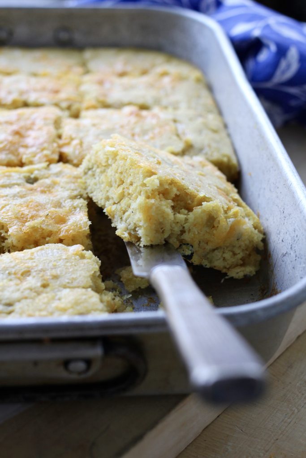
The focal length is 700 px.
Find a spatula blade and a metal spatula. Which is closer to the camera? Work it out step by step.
Spatula blade: pixel (152, 258), depth ~ 37.2 cm
Metal spatula: pixel (200, 329), depth ~ 26.9 cm
Compare the depths: 26.9 < 37.2
Answer: metal spatula
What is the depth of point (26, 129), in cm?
47.0
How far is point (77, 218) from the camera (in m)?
0.40
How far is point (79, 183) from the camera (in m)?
0.43
